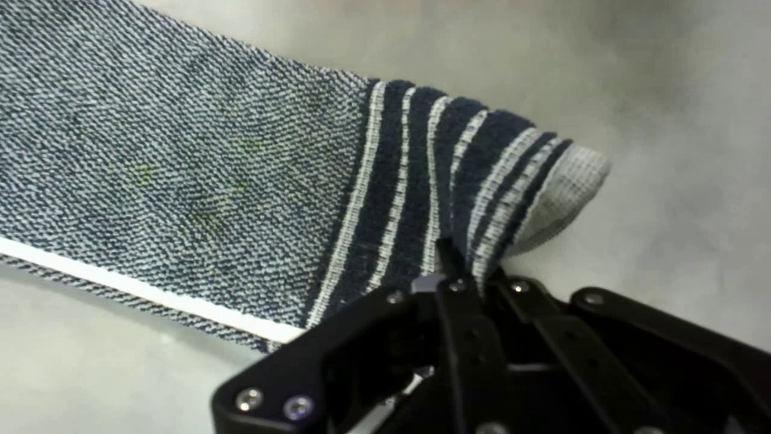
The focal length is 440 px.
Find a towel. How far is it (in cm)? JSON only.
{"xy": [239, 182], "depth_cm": 21.8}
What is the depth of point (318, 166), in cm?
22.0
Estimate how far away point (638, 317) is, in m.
0.111
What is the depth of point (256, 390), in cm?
8.7
